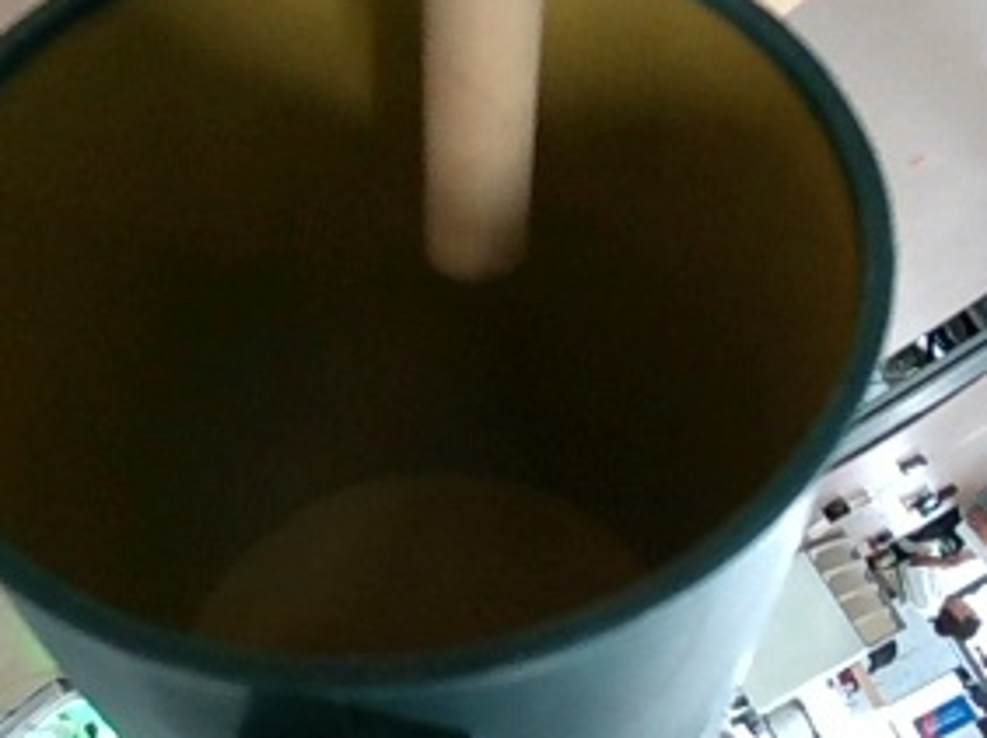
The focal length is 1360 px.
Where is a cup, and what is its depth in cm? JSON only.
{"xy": [400, 554], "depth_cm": 19.2}
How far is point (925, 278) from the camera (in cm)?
140.2
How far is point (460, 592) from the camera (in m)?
0.190
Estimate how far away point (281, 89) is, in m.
0.144
